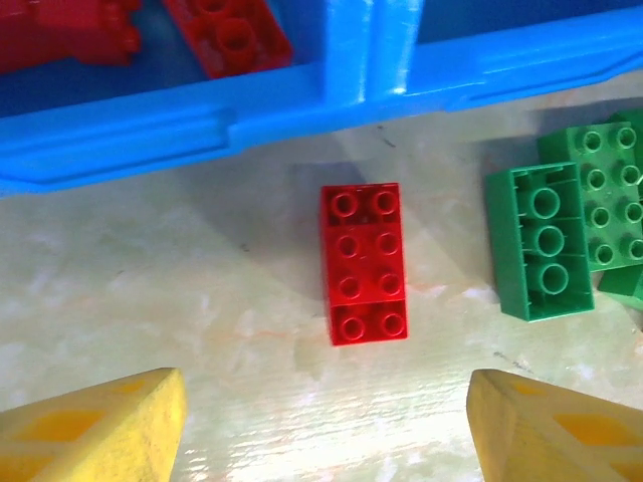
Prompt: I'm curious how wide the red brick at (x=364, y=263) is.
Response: 31 mm

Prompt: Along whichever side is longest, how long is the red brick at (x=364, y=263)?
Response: 63 mm

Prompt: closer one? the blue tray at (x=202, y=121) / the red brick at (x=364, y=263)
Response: the blue tray

